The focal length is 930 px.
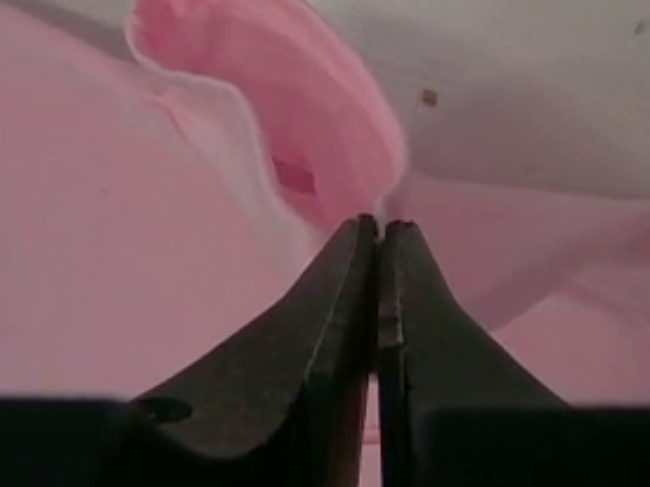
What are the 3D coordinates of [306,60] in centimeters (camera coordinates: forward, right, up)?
(22.4, -0.4, 4.5)

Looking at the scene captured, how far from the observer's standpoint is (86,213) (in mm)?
398

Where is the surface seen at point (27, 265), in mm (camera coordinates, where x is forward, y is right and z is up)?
(420, -129, -9)

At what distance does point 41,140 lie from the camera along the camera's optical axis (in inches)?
16.24

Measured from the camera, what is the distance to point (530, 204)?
28.0 centimetres

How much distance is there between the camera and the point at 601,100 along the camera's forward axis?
26.7cm

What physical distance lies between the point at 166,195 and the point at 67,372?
93mm

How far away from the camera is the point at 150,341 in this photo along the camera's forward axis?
0.38m

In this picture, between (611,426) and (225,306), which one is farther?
(225,306)

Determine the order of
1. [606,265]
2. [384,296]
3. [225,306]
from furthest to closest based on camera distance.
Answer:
[225,306] → [606,265] → [384,296]

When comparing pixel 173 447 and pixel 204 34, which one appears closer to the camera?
pixel 173 447

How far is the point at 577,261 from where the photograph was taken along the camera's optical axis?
265 millimetres

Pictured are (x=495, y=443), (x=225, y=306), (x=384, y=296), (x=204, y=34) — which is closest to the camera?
(x=495, y=443)

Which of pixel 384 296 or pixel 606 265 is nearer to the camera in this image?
pixel 384 296

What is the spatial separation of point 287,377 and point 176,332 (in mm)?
287

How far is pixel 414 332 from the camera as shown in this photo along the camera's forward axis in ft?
0.33

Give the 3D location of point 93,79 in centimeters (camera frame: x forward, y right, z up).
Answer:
(39.2, -9.6, 6.9)

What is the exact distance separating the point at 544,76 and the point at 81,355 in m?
0.23

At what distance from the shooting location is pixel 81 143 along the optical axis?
39.8 cm

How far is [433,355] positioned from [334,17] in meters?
0.24

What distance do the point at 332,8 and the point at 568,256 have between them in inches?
4.87

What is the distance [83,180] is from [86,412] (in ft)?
1.23

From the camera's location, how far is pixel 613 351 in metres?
0.27
